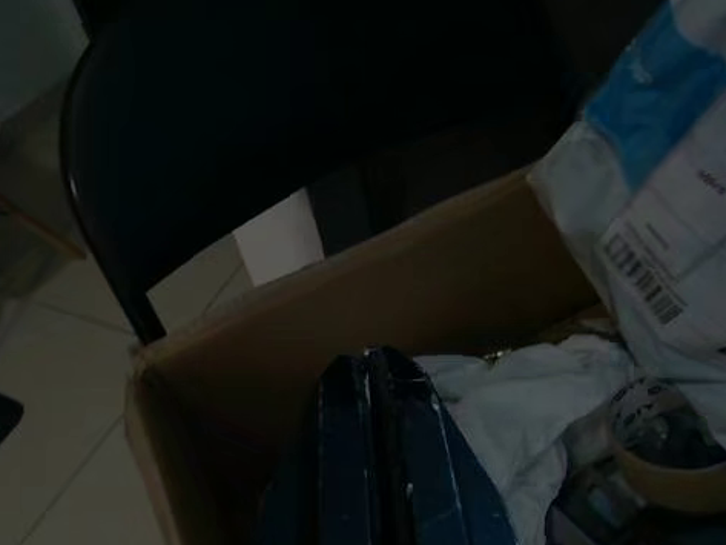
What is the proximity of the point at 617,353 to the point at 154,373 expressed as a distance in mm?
286

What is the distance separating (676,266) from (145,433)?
10.86 inches

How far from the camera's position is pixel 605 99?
0.953 ft

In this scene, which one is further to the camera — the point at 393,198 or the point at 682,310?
the point at 393,198

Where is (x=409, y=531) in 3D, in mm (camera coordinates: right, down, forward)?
(5, 28, 68)

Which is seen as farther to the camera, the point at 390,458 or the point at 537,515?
the point at 537,515

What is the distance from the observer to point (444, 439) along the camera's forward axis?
0.254 ft

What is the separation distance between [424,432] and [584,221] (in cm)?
26.0

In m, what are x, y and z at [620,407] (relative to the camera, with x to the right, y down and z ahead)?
(0.151, 0.079, 0.375)

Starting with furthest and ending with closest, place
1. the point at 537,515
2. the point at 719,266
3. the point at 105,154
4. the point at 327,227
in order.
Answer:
the point at 327,227
the point at 105,154
the point at 537,515
the point at 719,266

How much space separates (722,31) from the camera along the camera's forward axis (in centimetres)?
23.5

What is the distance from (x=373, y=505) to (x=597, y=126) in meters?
0.264

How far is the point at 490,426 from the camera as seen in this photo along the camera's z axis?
1.185 ft

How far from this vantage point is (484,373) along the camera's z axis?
41.1 cm

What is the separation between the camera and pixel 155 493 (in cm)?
31.1

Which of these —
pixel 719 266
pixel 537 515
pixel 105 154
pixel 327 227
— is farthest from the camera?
pixel 327 227

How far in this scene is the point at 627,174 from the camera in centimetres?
28.3

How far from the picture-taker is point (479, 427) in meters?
0.361

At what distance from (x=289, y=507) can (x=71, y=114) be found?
454mm

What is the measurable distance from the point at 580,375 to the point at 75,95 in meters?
0.398

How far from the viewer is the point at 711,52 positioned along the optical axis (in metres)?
0.240

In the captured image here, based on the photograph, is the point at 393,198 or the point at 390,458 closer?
the point at 390,458

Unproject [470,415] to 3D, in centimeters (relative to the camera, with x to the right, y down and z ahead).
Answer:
(6.3, 8.4, 37.0)
